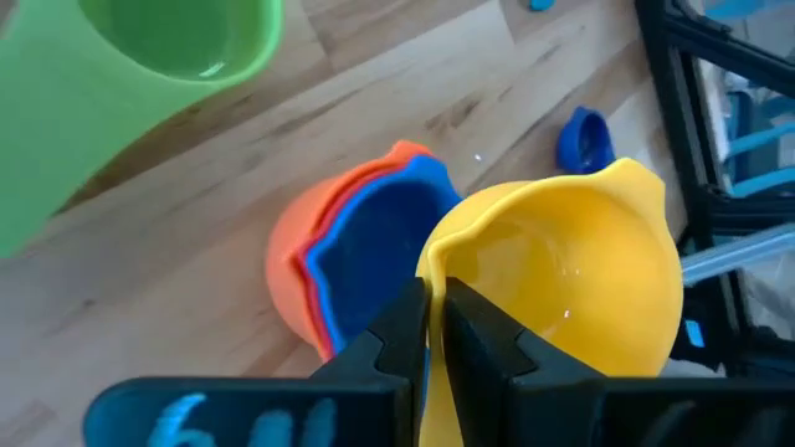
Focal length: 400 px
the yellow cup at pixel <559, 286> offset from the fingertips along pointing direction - 2 centimeters.
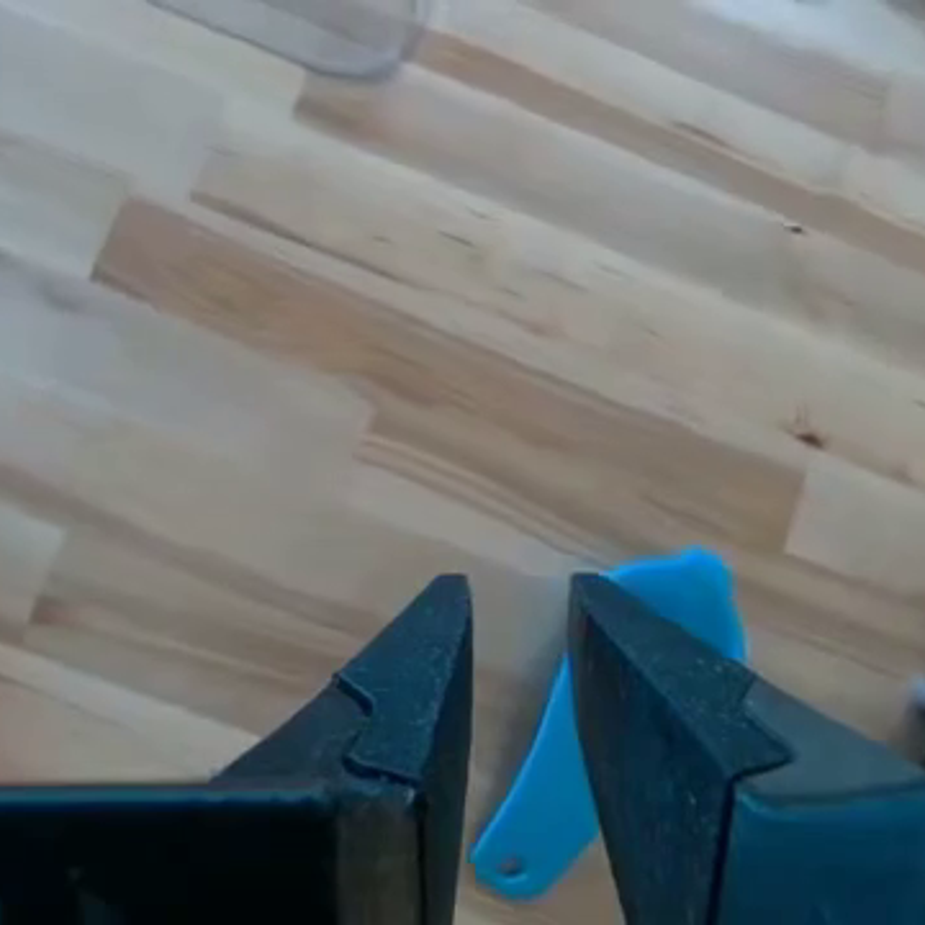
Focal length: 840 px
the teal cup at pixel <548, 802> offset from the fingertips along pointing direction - 13 centimeters.
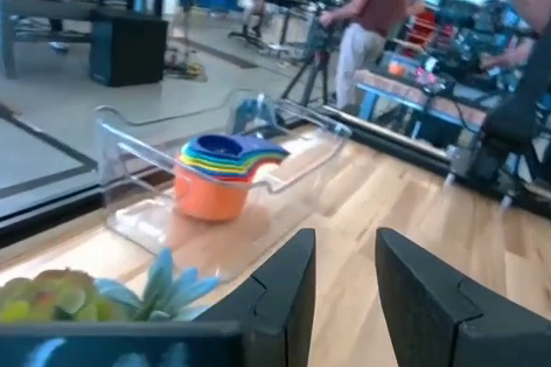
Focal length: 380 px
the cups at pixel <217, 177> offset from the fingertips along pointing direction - 25 centimeters.
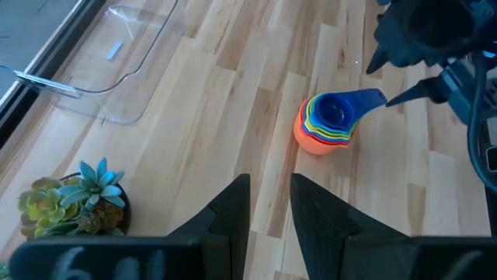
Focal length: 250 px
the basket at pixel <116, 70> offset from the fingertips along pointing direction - 33 centimeters.
